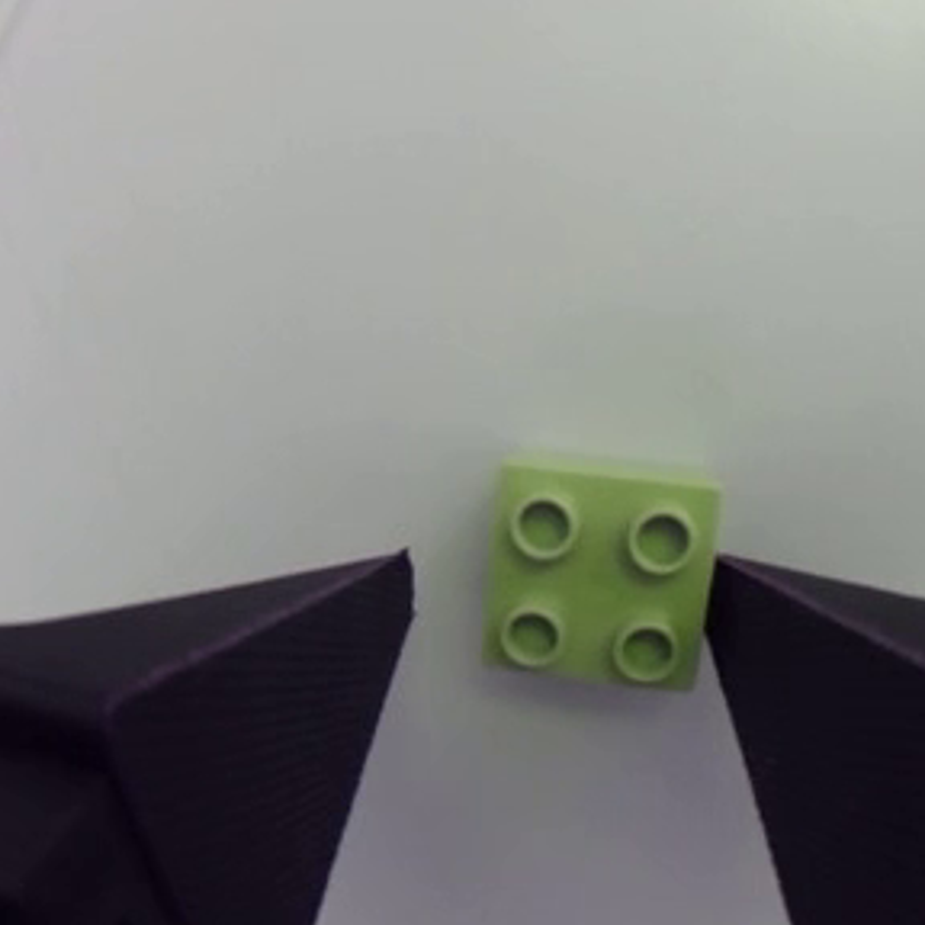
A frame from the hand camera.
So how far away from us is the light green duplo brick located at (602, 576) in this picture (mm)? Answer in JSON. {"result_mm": 101}
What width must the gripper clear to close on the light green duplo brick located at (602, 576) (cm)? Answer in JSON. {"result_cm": 3.1}
